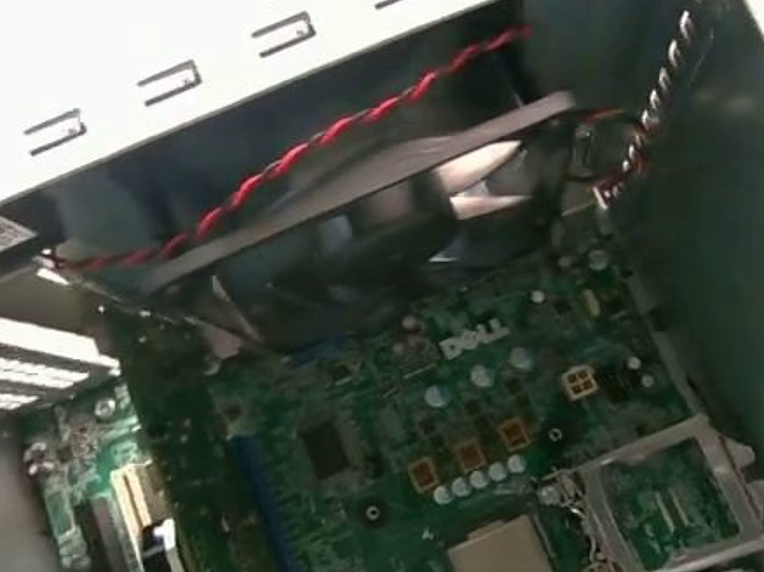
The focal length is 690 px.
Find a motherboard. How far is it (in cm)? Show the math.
Location: (279, 524)
Opposite edges: (65, 570), (751, 461)
Apparent size = √((751 − 65)² + (570 − 461)²) = 695 px
Real size ≈ 25.3 cm
Distance from the camera = focal length × real size ÷ apparent size = 690 × 25.3 ÷ 695 = 25.1 cm
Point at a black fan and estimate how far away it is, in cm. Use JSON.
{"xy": [422, 199], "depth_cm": 16.3}
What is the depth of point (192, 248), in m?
0.134
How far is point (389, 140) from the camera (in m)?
0.133
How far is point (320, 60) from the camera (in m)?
0.120
